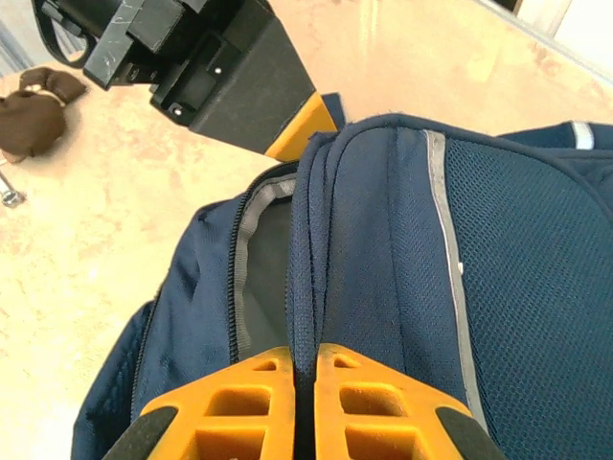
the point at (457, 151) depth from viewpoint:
16.6 centimeters
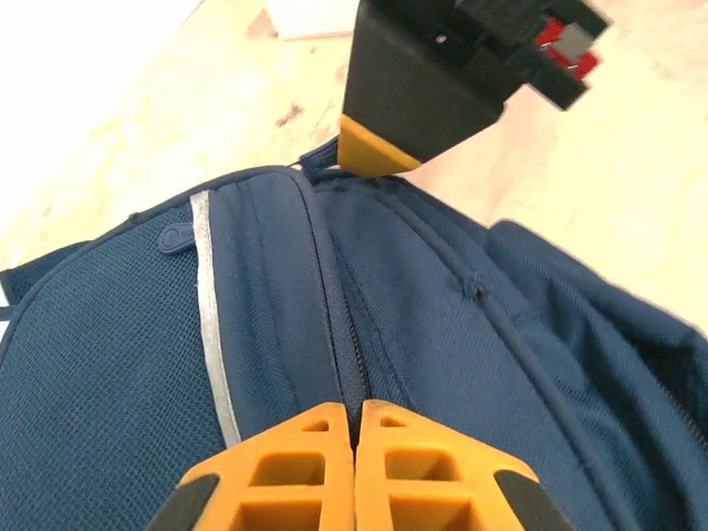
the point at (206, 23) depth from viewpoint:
56.3 centimeters
